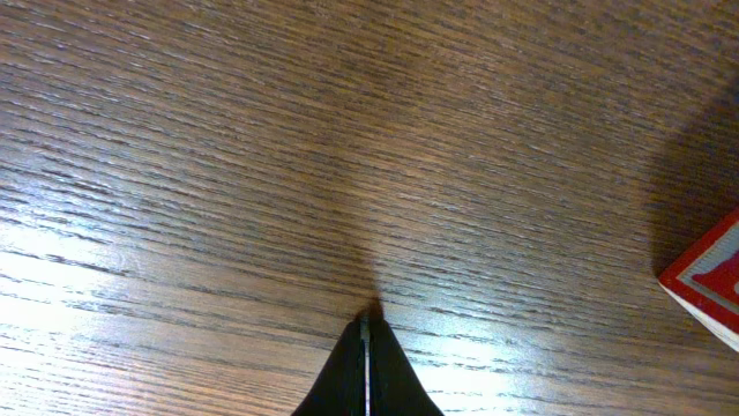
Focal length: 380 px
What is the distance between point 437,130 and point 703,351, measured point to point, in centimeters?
10.1 centimetres
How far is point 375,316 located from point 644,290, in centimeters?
7.1 centimetres
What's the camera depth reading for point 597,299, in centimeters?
9.8 centimetres
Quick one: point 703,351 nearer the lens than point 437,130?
no
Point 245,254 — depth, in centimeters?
8.9 centimetres
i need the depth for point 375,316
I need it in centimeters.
9.6 centimetres
